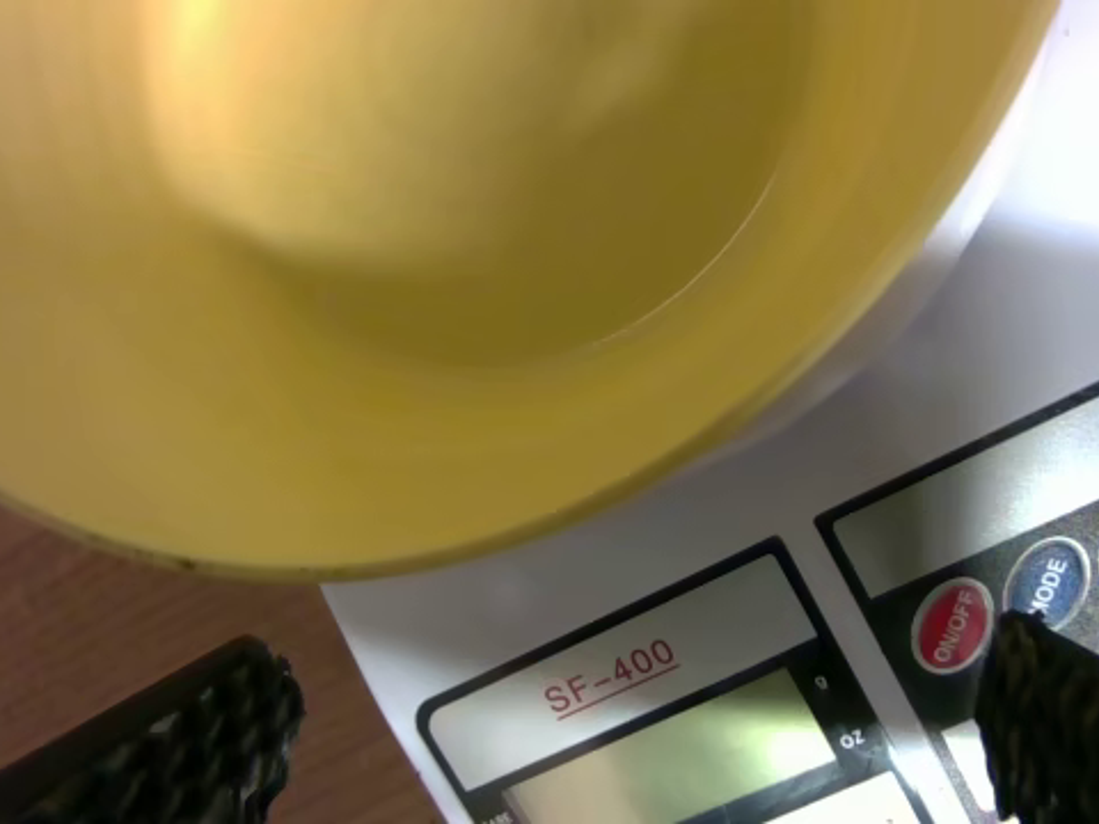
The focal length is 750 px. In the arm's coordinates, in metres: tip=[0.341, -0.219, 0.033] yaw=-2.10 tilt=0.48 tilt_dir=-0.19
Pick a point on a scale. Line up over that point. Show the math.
Scale: at (699, 662)
Where the gripper would land: (653, 628)
Offset right in the image ≈ 0.007 m
Offset up in the image ≈ -0.005 m
Image right, in the arm's axes = (cos(yaw), sin(yaw)) = (cos(-2.10), sin(-2.10)) = (-0.505, -0.863)
Image up, in the arm's axes = (-sin(yaw), cos(yaw)) = (0.863, -0.505)
Move = offset right × image right + offset up × image up = 0.007 × (-0.505, -0.863) + (-0.005) × (0.863, -0.505) = (-0.008, -0.004) m
Target = tip + move = (0.341, -0.219) + (-0.008, -0.004) = (0.333, -0.223) m
Distance to move = √((-0.008)² + (-0.004)²) = 0.009 m
Lined up already (within 0.02 m)? 0.009 < 0.02, so yes
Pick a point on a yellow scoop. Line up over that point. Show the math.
Yellow scoop: at (372, 264)
Where the gripper would land: (653, 628)
Offset right in the image ≈ -0.035 m
Offset up in the image ≈ 0.054 m
Image right, in the arm's axes = (cos(yaw), sin(yaw)) = (cos(-2.10), sin(-2.10)) = (-0.505, -0.863)
Image up, in the arm's axes = (-sin(yaw), cos(yaw)) = (0.863, -0.505)
Move = offset right × image right + offset up × image up = -0.035 × (-0.505, -0.863) + 0.054 × (0.863, -0.505) = (0.064, 0.003) m
Target = tip + move = (0.341, -0.219) + (0.064, 0.003) = (0.405, -0.216) m
Distance to move = √(0.064² + 0.003²) = 0.064 m
Lined up already (within 0.02 m)? 0.064 ≥ 0.02, so no
